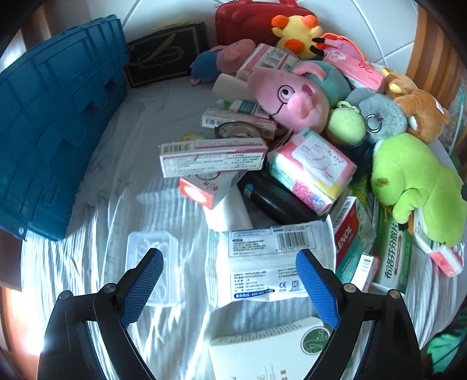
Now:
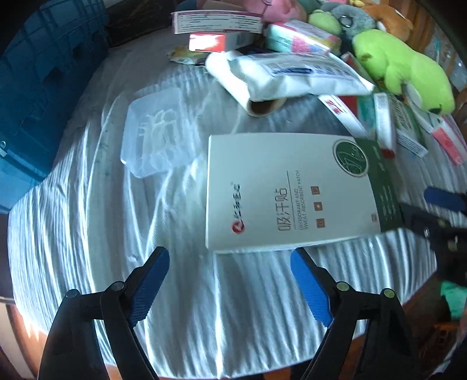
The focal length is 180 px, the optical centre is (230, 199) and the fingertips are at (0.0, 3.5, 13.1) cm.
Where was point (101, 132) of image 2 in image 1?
[107, 241]
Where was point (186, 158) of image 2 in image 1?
[173, 301]
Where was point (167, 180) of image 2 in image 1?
[158, 313]
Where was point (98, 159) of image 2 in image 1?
[106, 271]
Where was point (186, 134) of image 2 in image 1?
[175, 277]
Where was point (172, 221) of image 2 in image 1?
[161, 347]
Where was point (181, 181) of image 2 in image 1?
[168, 319]
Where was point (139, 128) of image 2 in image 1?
[138, 254]
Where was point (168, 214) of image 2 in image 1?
[159, 342]
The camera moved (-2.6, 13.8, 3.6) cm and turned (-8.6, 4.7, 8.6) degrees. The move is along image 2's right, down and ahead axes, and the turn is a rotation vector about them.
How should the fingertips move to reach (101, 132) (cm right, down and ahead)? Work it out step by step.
Same point in image 1: (107, 241)
Lens distortion: too large to triangulate
Estimated depth: about 17.2 cm
Right of the camera: about -16.1 cm
Down from the camera: about -8.4 cm
From the fingertips = (right, down, depth) - fingertips = (-16.1, -8.4, 17.2) - (0.0, 3.5, 13.1) = (-16.1, -11.9, 4.1) cm
Between the fingers? no
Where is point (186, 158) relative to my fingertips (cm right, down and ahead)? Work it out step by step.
Same point in image 1: (173, 301)
Lens distortion: too large to triangulate
Estimated depth: about 15.5 cm
Right of the camera = (x - centre x) * depth / focal length = (186 - 230) * 15.5 / 180 = -3.8 cm
Down from the camera = (y - centre y) * depth / focal length = (158 - 199) * 15.5 / 180 = -3.5 cm
From the fingertips = (right, down, depth) - fingertips = (-3.8, -3.5, 15.5) - (0.0, 3.5, 13.1) = (-3.8, -7.0, 2.4) cm
Between the fingers? no
